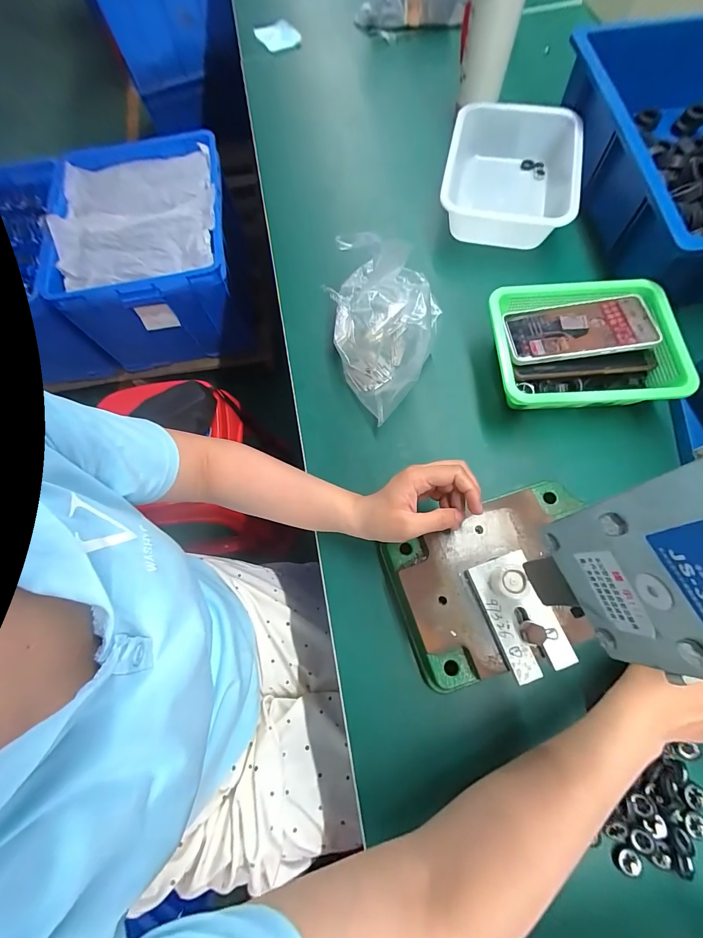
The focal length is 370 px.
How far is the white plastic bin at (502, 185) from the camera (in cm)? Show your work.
Edges: (511, 103), (511, 249)
True span ≈ 22.2 cm
Apparent span = 249 − 103 = 146 px
Distance = focal length × true span / apparent span = 370 × 22.2 / 146 = 56.3 cm
